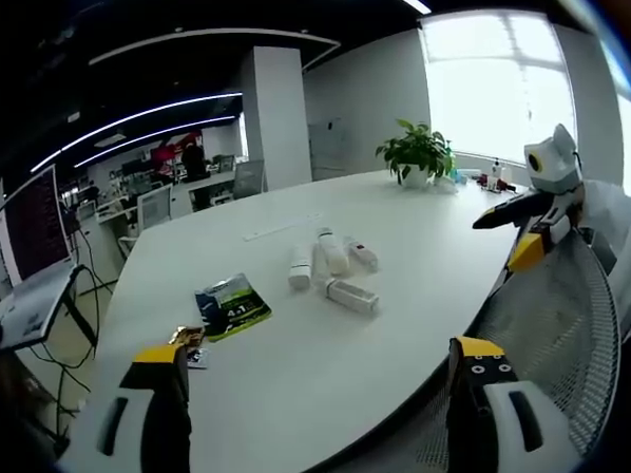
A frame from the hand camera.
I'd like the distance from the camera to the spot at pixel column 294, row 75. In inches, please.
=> ~103.4in
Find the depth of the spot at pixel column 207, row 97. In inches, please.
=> ~148.3in
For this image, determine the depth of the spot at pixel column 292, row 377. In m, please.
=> ~0.233m
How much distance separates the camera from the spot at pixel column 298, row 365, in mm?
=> ~250mm
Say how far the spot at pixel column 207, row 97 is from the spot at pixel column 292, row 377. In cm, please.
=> ~532.7cm
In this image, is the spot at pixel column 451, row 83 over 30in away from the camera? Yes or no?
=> yes
